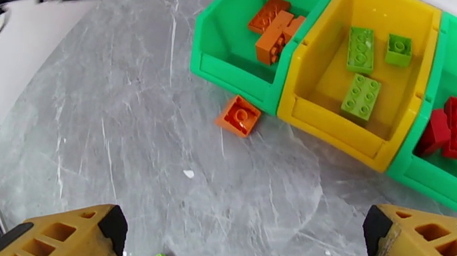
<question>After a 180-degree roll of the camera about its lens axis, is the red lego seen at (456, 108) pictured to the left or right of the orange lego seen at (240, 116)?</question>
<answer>left</answer>
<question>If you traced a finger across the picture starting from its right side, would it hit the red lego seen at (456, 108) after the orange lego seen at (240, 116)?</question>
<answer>no</answer>
